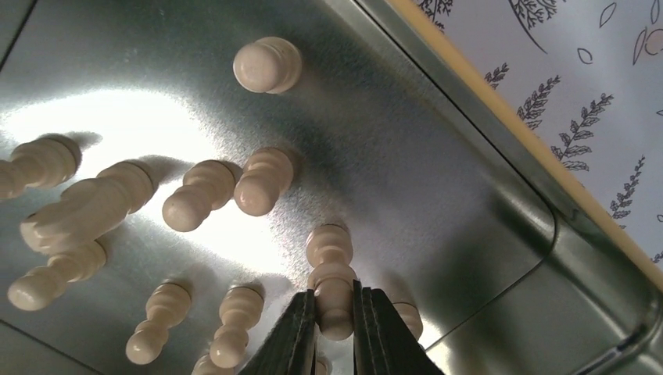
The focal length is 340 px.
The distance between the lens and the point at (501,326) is 5.1 inches.
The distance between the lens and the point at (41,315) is 5.3 inches.
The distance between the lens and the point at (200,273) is 5.1 inches.
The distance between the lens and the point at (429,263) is 5.1 inches.
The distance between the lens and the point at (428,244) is 4.9 inches.
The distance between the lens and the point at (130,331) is 5.5 inches.
